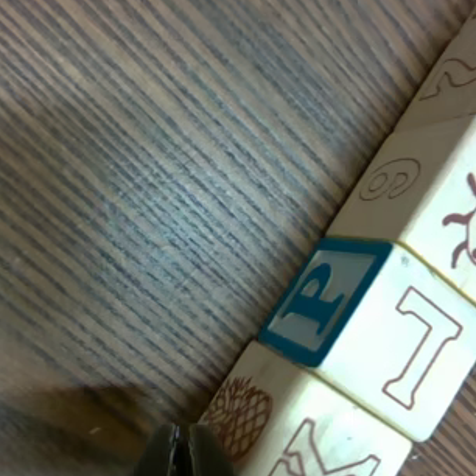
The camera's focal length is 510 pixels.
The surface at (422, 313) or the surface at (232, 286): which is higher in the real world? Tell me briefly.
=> The one that's higher is the surface at (422, 313).
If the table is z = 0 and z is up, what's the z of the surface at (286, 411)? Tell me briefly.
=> The surface at (286, 411) is 1.2 in above the table.
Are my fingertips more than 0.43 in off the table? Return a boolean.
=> True.
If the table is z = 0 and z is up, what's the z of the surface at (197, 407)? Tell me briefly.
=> Measured up from the table, the surface at (197, 407) is at 0.0 in.
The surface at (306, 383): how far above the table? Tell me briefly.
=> Relative to the table, the height of the surface at (306, 383) is 1.2 in.
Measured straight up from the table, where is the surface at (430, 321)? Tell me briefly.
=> Measured up from the table, the surface at (430, 321) is at 1.2 in.
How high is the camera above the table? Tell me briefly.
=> The lens's height over the table is 4.4 in.
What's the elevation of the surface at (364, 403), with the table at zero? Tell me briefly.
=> Measured up from the table, the surface at (364, 403) is at 1.2 in.
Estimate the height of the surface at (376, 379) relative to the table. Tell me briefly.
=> Relative to the table, the height of the surface at (376, 379) is 1.2 in.
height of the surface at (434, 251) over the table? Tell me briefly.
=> The surface at (434, 251) is 1.2 in above the table.
